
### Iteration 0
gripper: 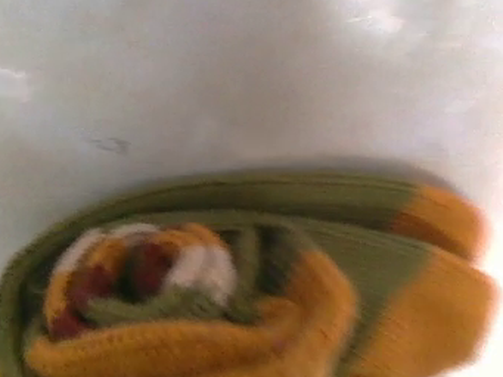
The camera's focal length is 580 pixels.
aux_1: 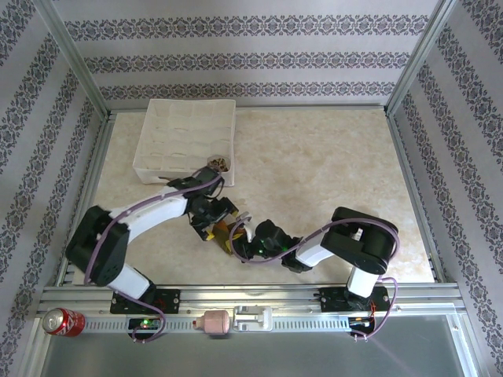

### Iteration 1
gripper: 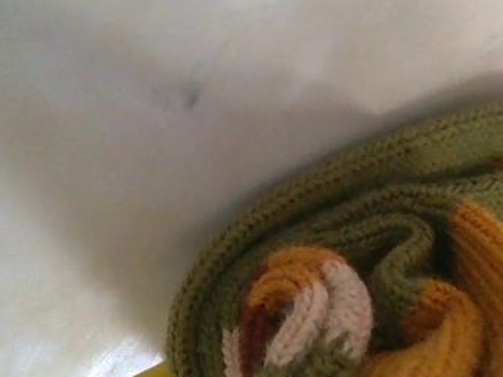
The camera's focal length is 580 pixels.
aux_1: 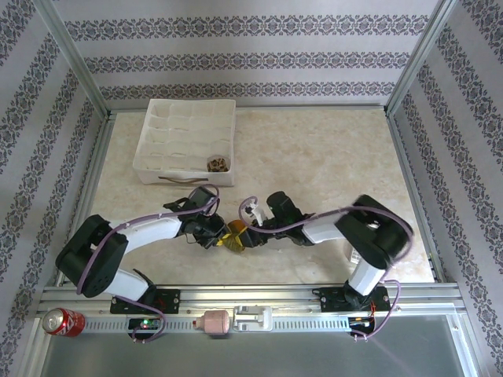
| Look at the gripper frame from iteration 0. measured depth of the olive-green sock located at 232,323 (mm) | 96 |
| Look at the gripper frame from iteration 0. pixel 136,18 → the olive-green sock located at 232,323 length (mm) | 52 |
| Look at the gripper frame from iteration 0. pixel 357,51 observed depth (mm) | 110 |
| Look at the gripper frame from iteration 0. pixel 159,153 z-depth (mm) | 113 |
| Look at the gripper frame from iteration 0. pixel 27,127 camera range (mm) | 102 |
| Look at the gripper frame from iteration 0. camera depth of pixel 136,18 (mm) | 95 |
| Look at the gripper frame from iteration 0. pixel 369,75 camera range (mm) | 114 |
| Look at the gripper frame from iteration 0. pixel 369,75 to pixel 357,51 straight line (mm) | 6 |
